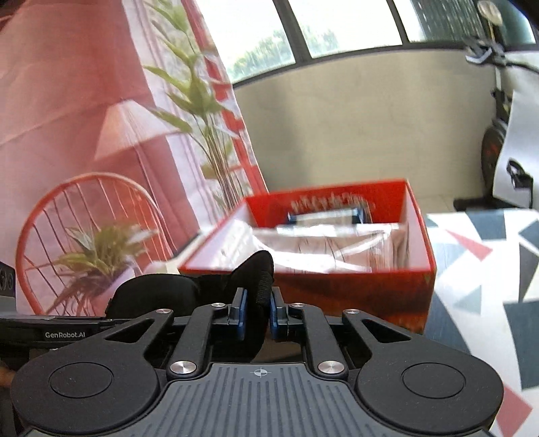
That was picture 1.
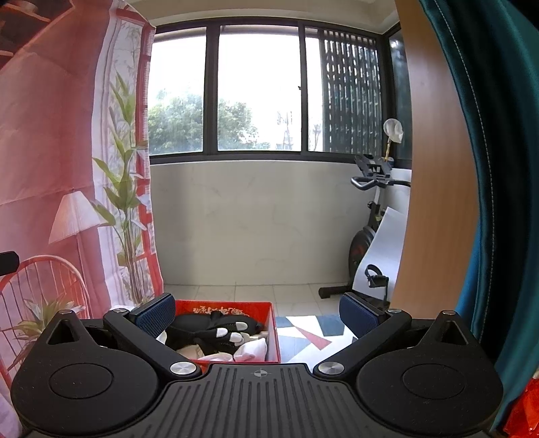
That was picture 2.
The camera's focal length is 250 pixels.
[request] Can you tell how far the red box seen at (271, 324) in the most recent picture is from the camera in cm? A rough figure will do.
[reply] approximately 58 cm
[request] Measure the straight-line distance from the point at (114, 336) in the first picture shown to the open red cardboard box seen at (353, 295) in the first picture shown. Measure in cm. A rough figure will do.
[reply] approximately 22 cm
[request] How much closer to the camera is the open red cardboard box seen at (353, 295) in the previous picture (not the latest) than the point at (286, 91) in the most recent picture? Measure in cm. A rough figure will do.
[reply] 155 cm
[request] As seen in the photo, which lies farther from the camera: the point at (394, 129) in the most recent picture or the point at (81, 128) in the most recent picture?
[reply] the point at (394, 129) in the most recent picture
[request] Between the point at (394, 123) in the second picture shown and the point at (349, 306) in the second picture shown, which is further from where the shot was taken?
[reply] the point at (394, 123) in the second picture shown
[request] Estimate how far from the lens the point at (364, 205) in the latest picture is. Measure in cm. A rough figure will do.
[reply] approximately 189 cm
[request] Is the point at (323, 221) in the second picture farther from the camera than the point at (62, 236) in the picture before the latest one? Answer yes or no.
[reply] yes
